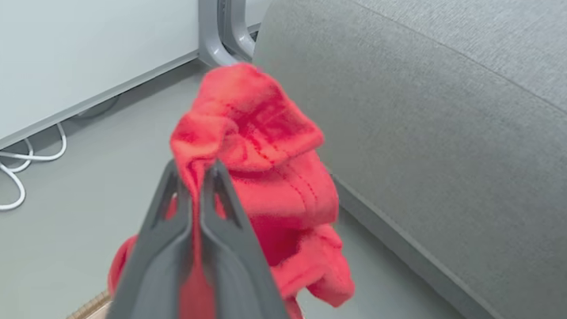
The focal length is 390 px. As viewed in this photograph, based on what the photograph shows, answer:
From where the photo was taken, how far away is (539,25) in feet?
1.297

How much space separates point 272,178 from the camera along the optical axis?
0.377ft

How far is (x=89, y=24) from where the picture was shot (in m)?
0.565

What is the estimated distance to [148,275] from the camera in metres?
0.062

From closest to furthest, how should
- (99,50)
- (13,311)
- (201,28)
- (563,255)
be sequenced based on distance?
(563,255)
(13,311)
(99,50)
(201,28)

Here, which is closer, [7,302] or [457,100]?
[457,100]

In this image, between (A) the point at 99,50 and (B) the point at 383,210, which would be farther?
(A) the point at 99,50

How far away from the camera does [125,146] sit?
69.1 cm

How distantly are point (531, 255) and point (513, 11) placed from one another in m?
0.229

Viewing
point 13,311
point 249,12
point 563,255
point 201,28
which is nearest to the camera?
point 563,255

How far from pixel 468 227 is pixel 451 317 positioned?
208mm

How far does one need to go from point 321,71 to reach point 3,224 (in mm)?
536

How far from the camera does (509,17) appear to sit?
0.404m

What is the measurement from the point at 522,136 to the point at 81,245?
0.558 m

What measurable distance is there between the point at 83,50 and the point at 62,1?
0.089 meters

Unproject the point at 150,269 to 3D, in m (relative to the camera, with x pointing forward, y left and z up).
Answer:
(0.063, 0.022, -0.019)

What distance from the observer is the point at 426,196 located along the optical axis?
45.1 cm

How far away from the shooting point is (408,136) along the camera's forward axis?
17.11 inches

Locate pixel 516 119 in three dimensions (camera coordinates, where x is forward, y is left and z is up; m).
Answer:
(0.366, -0.195, 0.035)

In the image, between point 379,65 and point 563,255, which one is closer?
point 563,255

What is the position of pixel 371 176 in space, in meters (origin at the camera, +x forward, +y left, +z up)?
(0.499, -0.104, -0.020)

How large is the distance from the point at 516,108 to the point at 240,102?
33.8cm

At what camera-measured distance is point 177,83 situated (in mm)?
830
